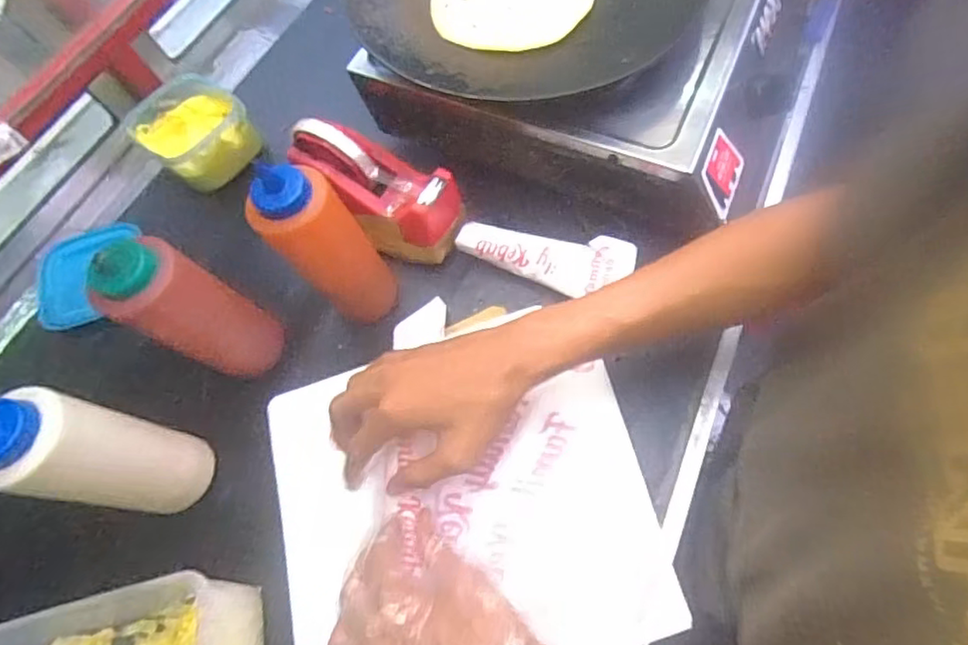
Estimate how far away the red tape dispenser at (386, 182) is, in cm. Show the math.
Edges: (287, 156), (458, 231)
Real size: about 17.4 cm
Size in pixels = sqrt((458 - 287)^2 + (231 - 156)^2) = 187 px
Focal length: about 610 px
Distance from the camera = focal length * real size / size in pixels = 610 * 17.4 / 187 = 56.8 cm
